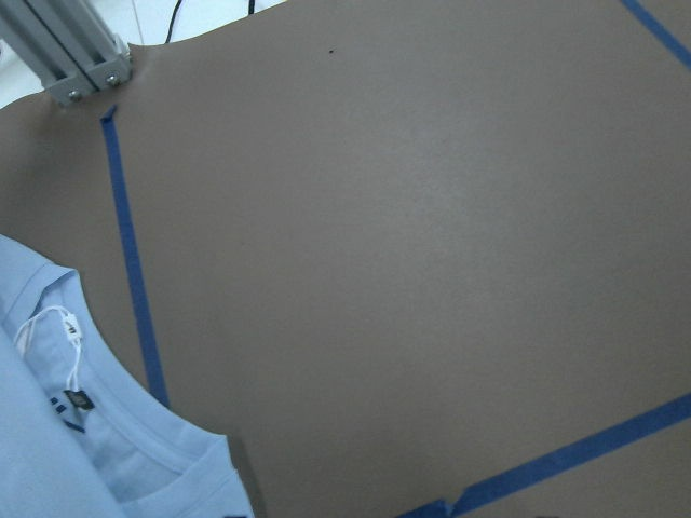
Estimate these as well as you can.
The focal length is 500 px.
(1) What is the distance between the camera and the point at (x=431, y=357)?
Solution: 0.275 m or so.
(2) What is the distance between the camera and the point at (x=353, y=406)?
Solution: 0.271 m or so.
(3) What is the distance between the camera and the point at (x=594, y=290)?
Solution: 0.277 m or so.
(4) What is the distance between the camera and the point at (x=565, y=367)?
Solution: 0.262 m or so.
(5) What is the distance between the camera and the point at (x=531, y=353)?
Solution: 0.268 m or so.
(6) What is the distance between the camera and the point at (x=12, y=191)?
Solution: 0.383 m or so.
